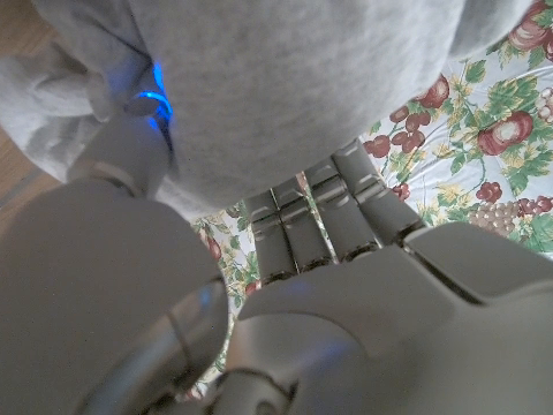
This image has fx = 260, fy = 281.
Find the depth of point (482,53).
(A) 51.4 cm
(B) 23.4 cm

(A)

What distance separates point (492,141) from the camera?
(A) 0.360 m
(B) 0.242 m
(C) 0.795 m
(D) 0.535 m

(D)

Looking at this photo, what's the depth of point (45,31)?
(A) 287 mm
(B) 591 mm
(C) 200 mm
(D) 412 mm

(C)

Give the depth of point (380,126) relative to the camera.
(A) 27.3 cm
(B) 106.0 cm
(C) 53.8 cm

(C)

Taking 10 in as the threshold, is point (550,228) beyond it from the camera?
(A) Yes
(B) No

(A)

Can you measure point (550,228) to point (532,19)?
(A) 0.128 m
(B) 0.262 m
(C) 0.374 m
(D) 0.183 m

(C)

